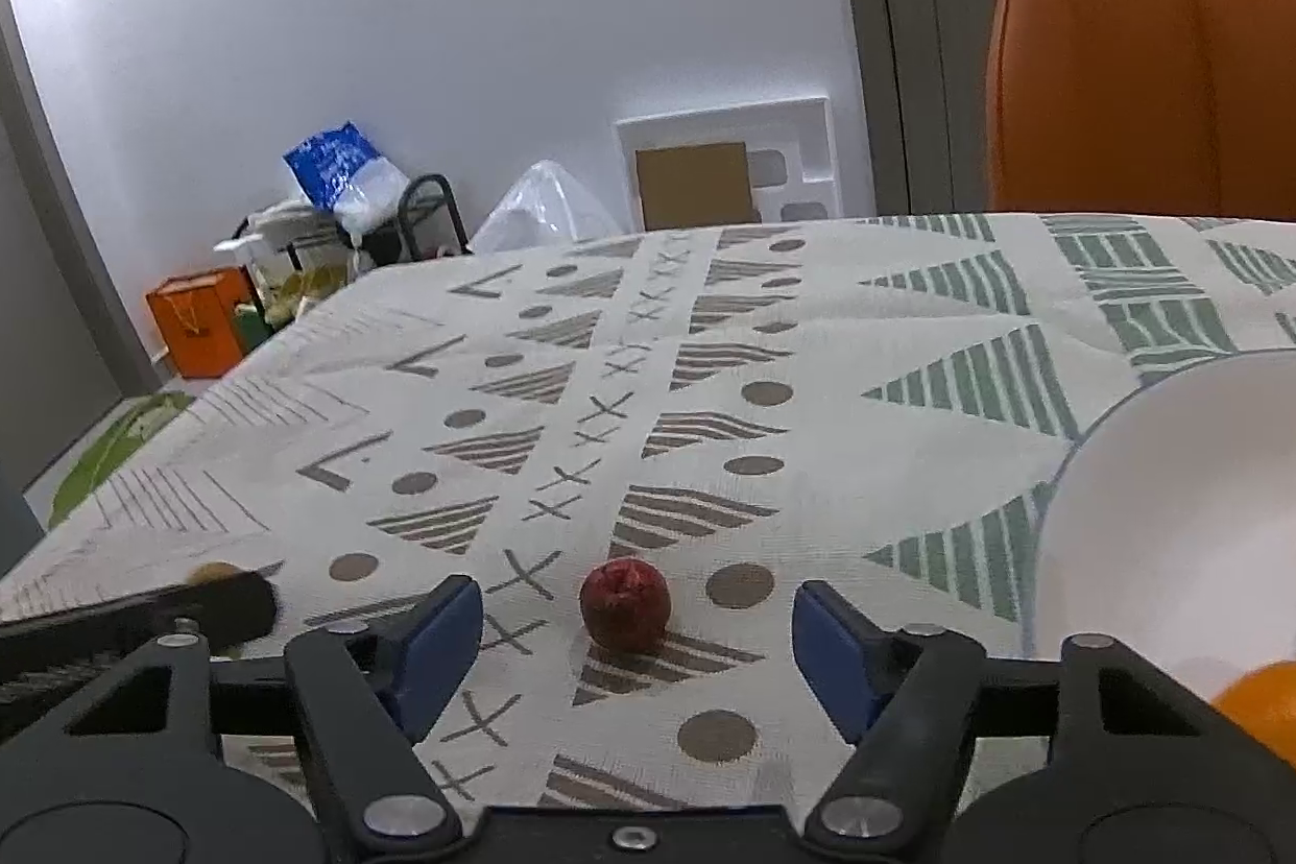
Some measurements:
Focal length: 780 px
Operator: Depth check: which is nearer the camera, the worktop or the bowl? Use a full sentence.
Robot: Between the worktop and the bowl, the lens is nearest to the bowl.
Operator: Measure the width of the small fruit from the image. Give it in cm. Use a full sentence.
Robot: The width across the small fruit works out to 2.4cm.
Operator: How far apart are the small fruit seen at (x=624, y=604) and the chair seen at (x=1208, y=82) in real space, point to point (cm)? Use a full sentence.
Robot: distance from the small fruit to the chair is roughly 67.3cm
